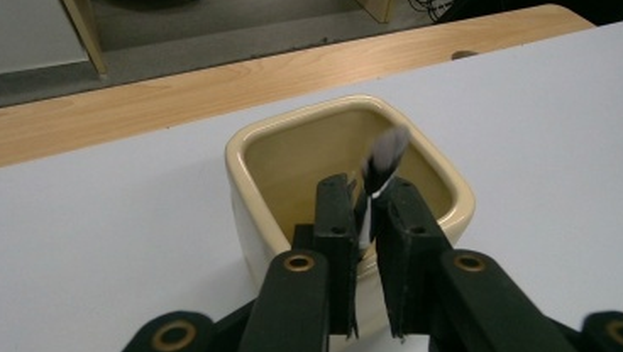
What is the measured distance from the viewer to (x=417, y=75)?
370mm

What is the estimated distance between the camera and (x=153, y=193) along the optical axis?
260 mm

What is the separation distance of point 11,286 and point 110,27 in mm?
1508

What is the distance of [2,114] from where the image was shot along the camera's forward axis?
326 millimetres

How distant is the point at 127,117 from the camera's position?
333 millimetres

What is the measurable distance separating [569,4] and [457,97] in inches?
43.91

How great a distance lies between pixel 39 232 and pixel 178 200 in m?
0.085

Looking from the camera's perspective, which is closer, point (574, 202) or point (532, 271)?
point (532, 271)

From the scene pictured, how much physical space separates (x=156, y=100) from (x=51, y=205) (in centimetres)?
13.8

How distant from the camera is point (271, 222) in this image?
0.125m

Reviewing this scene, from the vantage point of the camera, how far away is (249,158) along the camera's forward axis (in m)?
0.157

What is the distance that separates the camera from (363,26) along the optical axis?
5.237 ft

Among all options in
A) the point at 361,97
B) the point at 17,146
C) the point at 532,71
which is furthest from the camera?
the point at 532,71

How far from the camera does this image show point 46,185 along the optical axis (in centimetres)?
25.9

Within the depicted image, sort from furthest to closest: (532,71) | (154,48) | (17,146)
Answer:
(154,48) > (532,71) > (17,146)

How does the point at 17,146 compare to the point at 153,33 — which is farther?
the point at 153,33

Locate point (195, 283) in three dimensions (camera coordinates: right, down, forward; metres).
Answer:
(-0.069, 0.065, 0.222)

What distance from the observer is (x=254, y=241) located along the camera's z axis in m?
0.135

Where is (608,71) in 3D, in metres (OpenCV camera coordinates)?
(0.335, -0.117, 0.400)

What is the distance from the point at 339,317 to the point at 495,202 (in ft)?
0.776

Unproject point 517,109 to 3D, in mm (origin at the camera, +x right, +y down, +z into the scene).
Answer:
(198, -64, 347)

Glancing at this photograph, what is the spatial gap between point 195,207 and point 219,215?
0.060ft

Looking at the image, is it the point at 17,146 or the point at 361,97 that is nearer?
the point at 361,97
